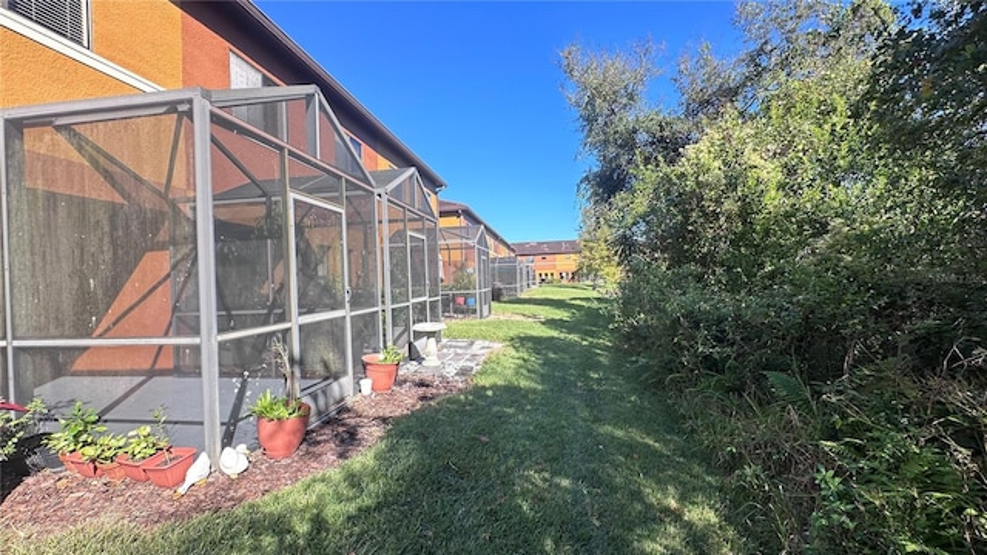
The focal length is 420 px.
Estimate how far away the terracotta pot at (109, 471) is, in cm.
309.4
